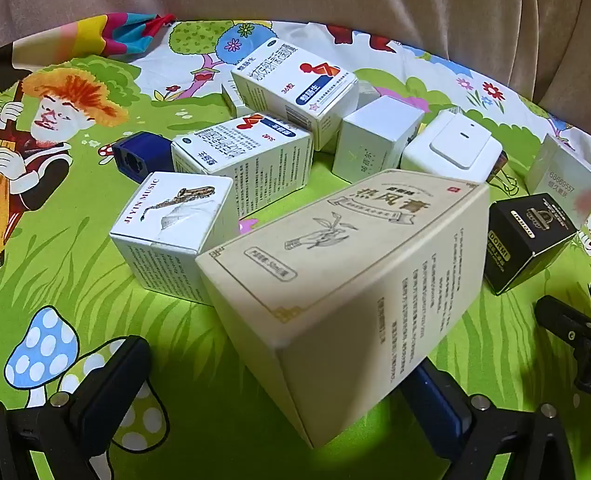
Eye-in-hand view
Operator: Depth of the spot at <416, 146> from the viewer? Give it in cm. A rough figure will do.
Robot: Approx. 19 cm
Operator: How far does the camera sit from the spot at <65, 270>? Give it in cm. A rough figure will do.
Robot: Approx. 12 cm
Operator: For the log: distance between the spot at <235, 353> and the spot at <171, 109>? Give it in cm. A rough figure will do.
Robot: Approx. 26 cm
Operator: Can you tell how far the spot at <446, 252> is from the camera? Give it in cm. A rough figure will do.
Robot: Approx. 8 cm
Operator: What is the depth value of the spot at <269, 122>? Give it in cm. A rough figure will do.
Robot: Approx. 16 cm
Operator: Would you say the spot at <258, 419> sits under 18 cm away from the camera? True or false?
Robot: True
